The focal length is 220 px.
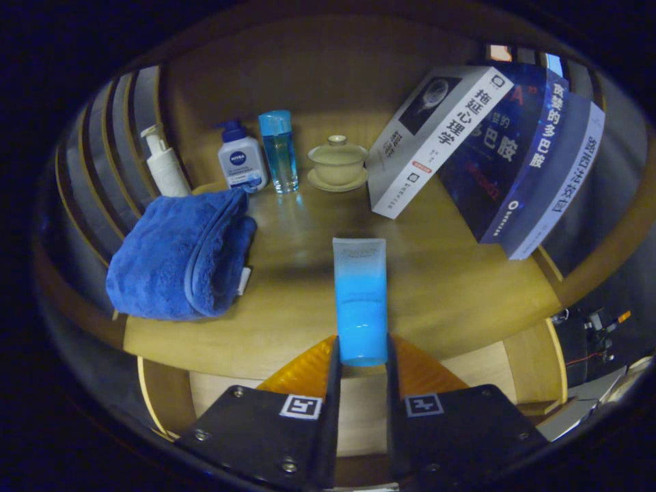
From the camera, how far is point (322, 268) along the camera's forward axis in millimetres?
220

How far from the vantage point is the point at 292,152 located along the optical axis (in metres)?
0.277

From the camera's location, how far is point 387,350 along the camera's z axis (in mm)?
118

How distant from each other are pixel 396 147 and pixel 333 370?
267 millimetres

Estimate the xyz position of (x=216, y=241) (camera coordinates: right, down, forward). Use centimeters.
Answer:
(-9.6, -0.5, 17.7)

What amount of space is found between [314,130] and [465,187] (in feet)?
0.816

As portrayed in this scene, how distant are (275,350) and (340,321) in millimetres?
72

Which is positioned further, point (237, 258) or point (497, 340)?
point (237, 258)

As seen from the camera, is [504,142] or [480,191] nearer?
[504,142]

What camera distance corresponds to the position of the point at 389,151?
26.1 centimetres

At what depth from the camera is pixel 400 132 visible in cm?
24.5

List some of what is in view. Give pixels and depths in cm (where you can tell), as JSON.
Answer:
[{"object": "saucer", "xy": [342, 188], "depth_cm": 29.3}, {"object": "open drawer", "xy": [219, 386]}, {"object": "clear blue bottle", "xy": [279, 149]}, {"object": "white lotion bottle", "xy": [241, 158], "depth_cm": 27.6}, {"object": "folded blue towel", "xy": [186, 255], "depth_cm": 16.4}, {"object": "white pump bottle", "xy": [163, 163]}]

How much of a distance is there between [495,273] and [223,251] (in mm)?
276

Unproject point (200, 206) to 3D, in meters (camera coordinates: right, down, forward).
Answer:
(-0.143, -0.051, 0.216)

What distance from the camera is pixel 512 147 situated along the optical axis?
0.460 feet

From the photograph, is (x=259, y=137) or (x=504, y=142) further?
(x=259, y=137)

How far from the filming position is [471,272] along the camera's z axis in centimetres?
19.7

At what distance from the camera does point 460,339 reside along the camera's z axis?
0.151 metres
